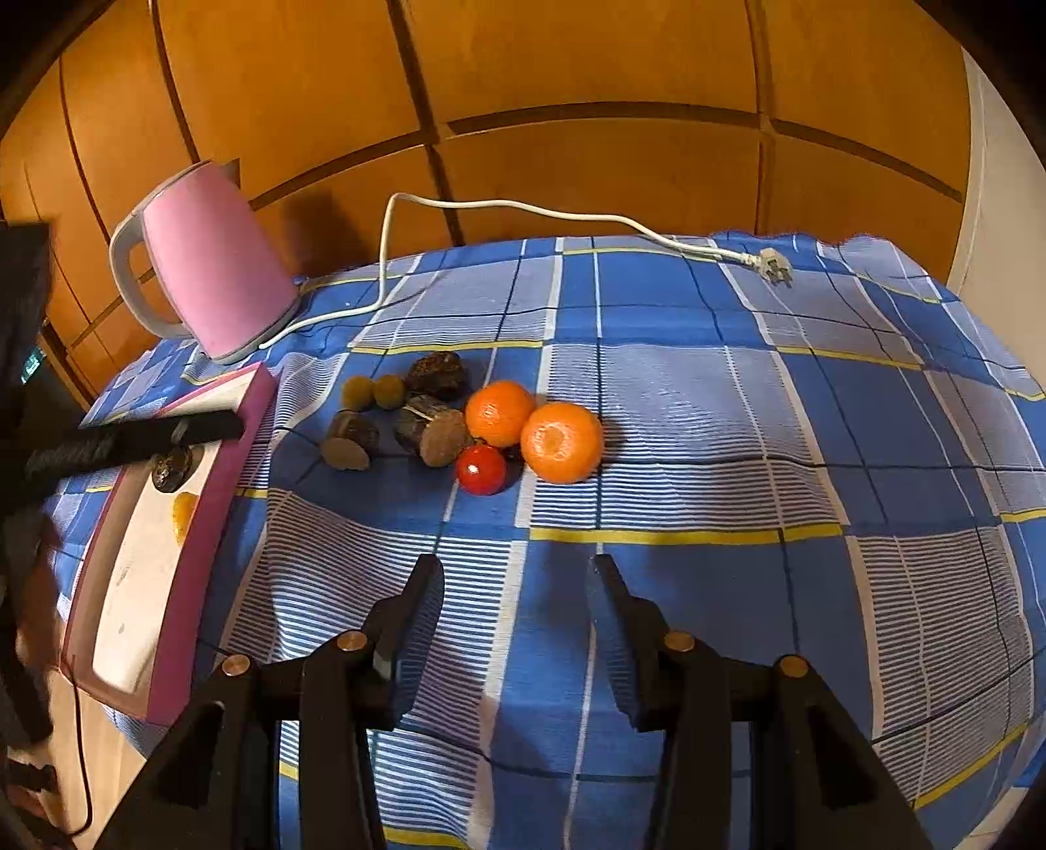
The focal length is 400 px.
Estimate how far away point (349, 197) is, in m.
0.420
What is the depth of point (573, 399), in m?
0.251
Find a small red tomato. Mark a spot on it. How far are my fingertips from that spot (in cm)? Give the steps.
Where the fingertips would meet: pixel (517, 567), depth ≈ 12.9 cm
Small red tomato: pixel (481, 464), depth ≈ 20.2 cm
Ahead = object depth - fingertip depth = 20.2 - 12.9 = 7.3 cm
Right of the fingertips ≈ -1.8 cm
Down from the fingertips ≈ -3.2 cm
Straight-line distance = √(ahead² + right² + down²) = √(7.3² + (-1.8)² + (-3.2)²) = 8.2 cm
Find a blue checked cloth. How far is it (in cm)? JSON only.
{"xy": [822, 476], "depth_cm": 18.0}
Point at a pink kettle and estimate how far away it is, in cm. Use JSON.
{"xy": [216, 263], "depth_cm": 30.8}
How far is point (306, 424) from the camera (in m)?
0.260
